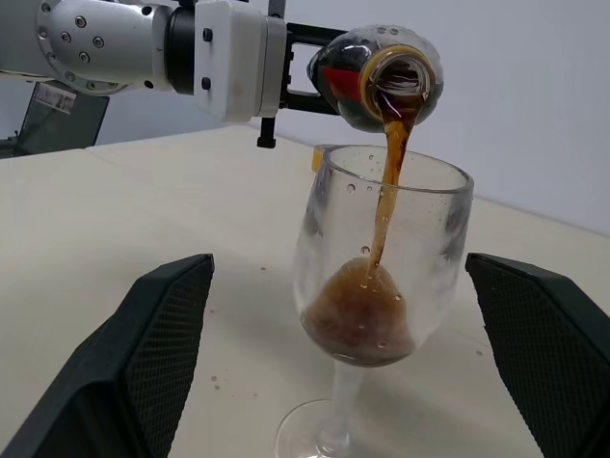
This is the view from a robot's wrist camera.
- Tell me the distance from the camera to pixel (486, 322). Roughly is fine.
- Around 9cm
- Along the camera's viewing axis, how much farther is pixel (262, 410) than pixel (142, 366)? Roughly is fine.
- Around 16cm
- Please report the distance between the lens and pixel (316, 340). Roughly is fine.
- Around 17cm
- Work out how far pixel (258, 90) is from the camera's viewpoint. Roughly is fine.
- Around 18cm
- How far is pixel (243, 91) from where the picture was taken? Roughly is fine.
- Around 18cm
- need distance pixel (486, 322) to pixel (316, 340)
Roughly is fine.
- Around 9cm
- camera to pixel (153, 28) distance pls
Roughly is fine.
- Around 20cm
